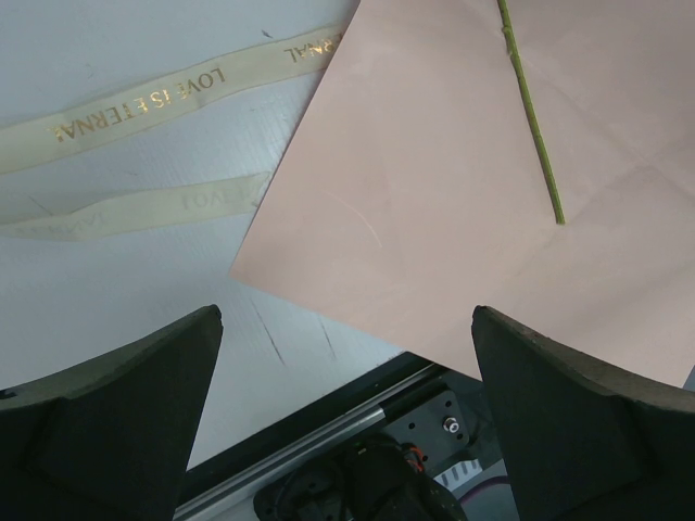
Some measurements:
how much further forward from the fingertips to the cream ribbon at (37, 141)
A. 5 in
B. 10 in
C. 20 in
D. 40 in

A. 5 in

Exercise: find the lateral displacement from the fingertips to the cream ribbon at (37, 141).
A. 7 in left
B. 7 in right

A. 7 in left

